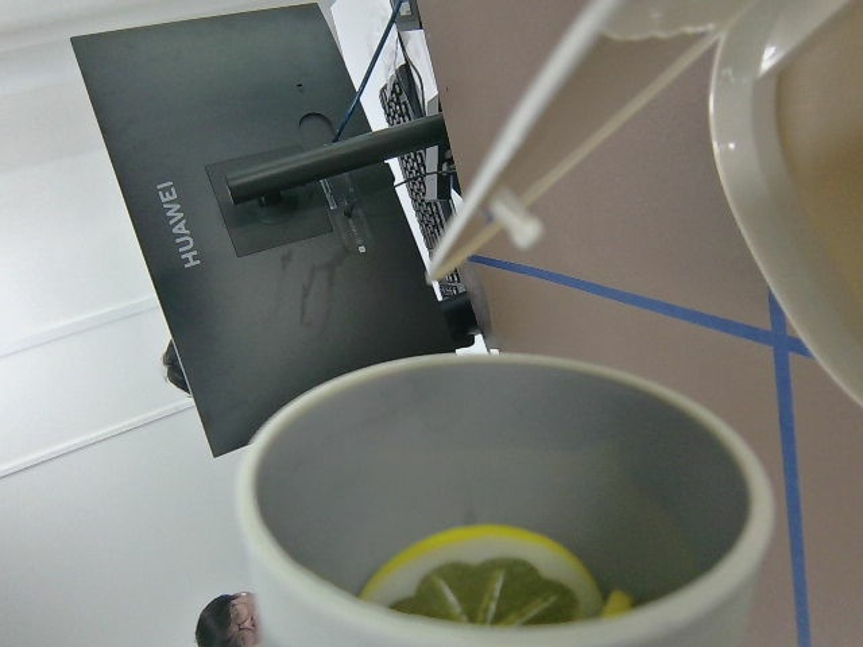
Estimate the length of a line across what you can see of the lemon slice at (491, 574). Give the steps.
Real size ≈ 4.6 cm
Opposite edges: (374, 574), (591, 574)
Size in the image = 591 − 374 = 217 px
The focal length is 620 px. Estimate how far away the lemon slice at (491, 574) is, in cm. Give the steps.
Depth = focal length × real size ÷ size in the image = 620 × 4.6 ÷ 217 = 13.1 cm
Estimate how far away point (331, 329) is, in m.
0.76
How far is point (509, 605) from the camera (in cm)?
12.3
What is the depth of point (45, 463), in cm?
234.0
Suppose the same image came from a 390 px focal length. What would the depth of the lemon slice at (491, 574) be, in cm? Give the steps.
Depth = focal length × real size ÷ size in the image = 390 × 4.6 ÷ 217 = 8.3 cm
